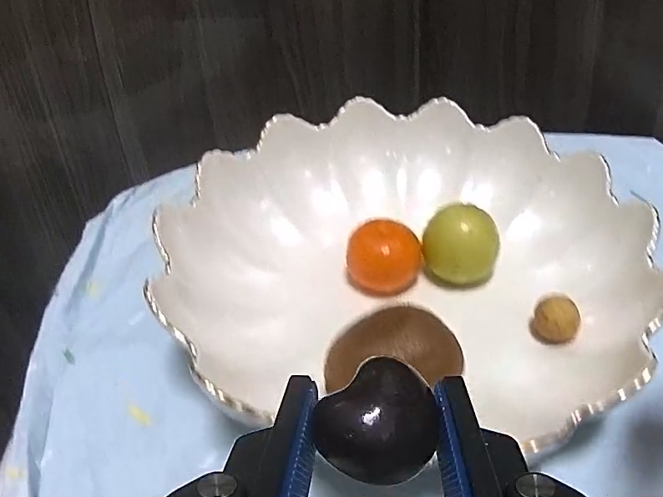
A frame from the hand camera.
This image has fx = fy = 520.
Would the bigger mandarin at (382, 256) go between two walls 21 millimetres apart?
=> No.
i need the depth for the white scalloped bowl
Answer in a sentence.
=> Relative to the camera, the white scalloped bowl sits at a depth of 301 millimetres.
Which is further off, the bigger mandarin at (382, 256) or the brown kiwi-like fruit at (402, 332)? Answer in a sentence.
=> Comparing the brown kiwi-like fruit at (402, 332) and the bigger mandarin at (382, 256), the more distant object is the bigger mandarin.
